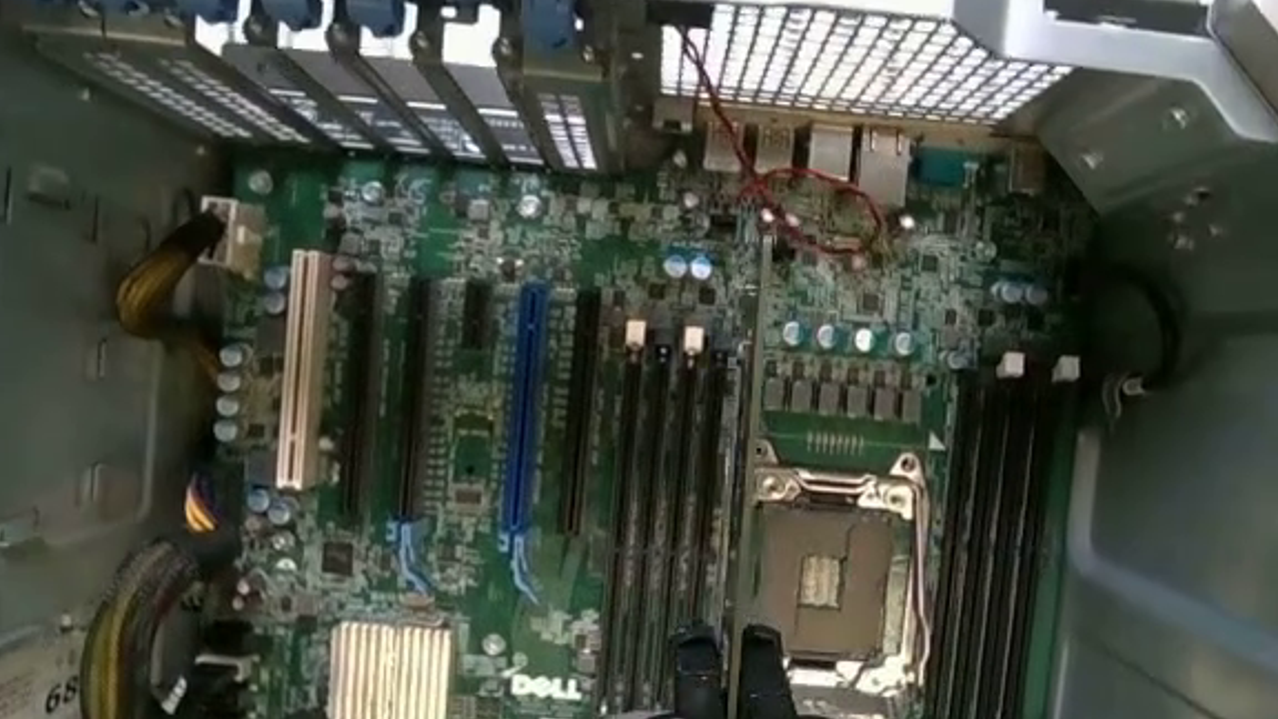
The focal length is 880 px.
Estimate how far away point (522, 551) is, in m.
0.31
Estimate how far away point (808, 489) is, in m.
0.33
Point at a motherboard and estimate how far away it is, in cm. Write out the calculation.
Position in the image: (546, 424)
Edges: (238, 503), (942, 493)
Apparent size = sqrt((942 - 238)^2 + (503 - 493)^2) = 704 px
Real size: about 26.3 cm
Depth = focal length * real size / apparent size = 880 * 26.3 / 704 = 32.9 cm
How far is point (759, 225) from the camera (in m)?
0.32
